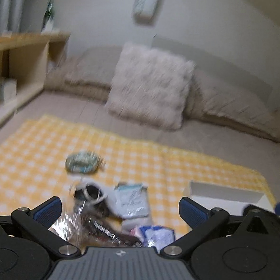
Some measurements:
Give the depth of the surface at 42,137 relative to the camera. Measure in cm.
Estimated at 50.6 centimeters.
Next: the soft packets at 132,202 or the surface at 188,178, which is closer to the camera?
The soft packets at 132,202, by the look of it.
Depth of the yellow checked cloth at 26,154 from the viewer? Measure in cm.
The depth is 41.9 centimeters.
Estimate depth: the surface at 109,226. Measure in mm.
Somewhere near 271 millimeters.
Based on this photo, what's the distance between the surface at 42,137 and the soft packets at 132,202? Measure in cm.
About 35.4 centimeters.
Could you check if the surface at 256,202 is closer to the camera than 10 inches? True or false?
false
